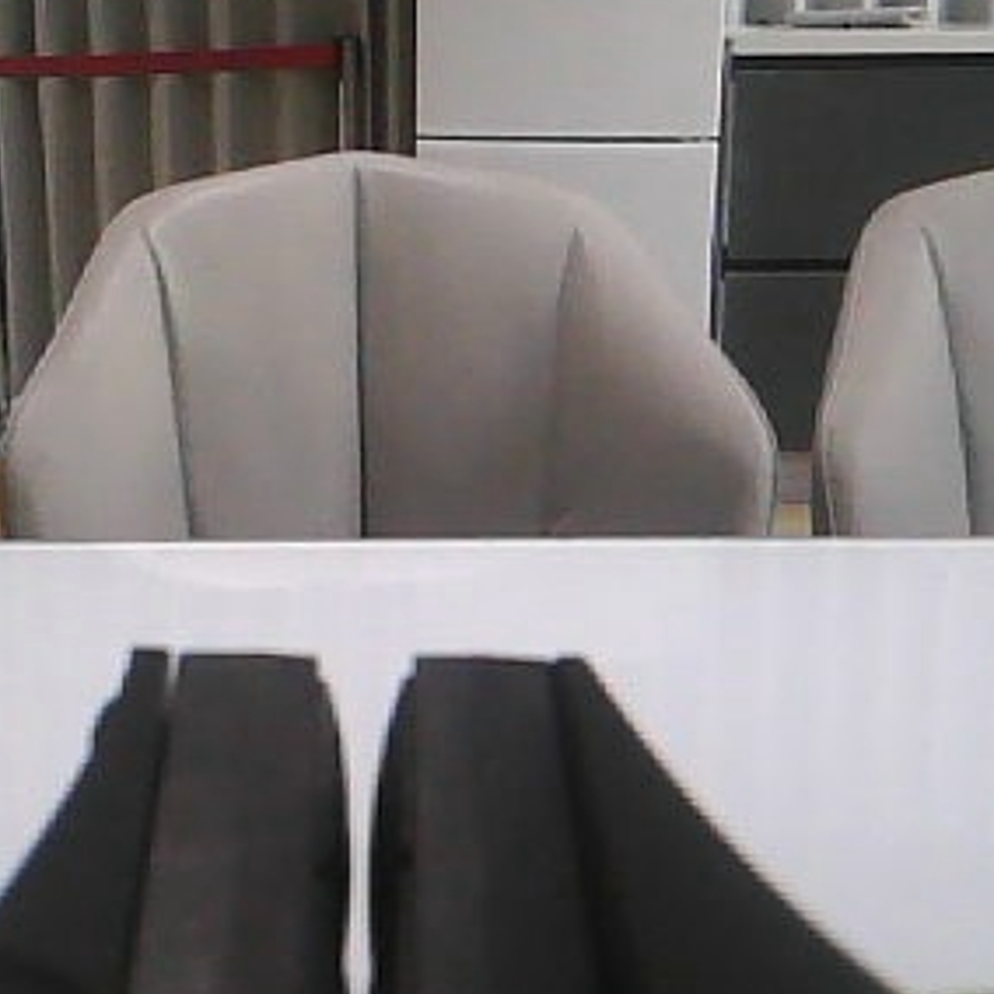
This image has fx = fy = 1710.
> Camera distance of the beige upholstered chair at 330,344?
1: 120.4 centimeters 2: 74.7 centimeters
1
